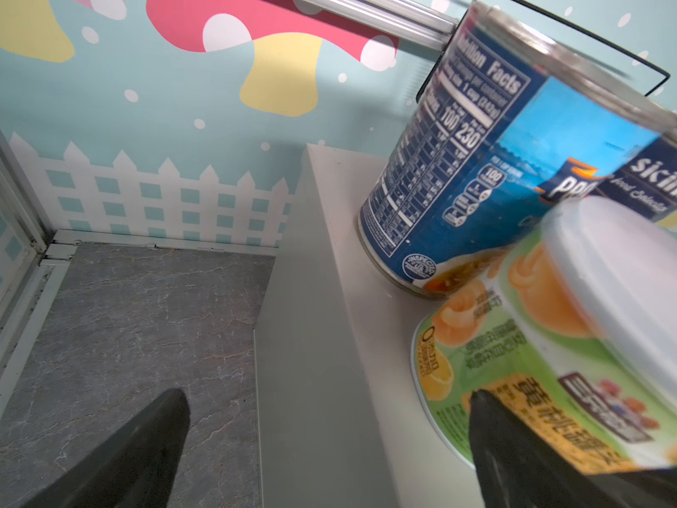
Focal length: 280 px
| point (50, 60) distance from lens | 0.302 metres |
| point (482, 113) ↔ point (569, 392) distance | 0.088 metres |
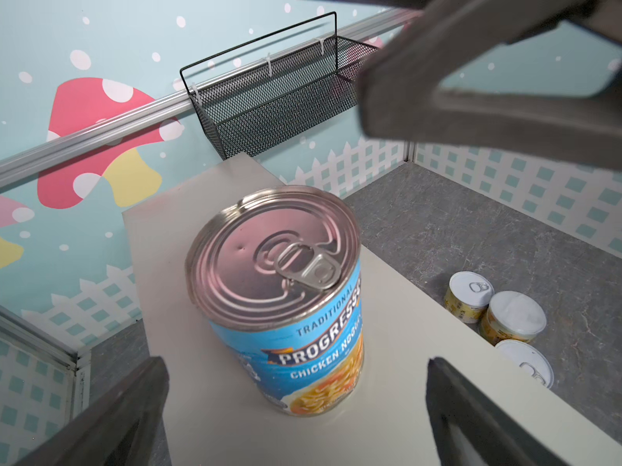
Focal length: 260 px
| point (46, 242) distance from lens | 0.502 metres |
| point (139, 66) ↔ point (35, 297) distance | 0.519 metres |
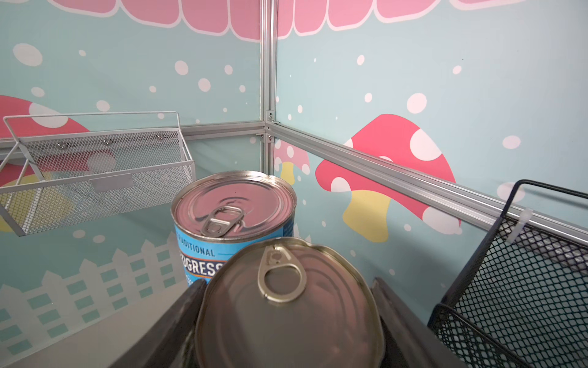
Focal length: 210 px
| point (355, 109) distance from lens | 0.397 metres |
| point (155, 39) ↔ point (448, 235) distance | 0.633 metres |
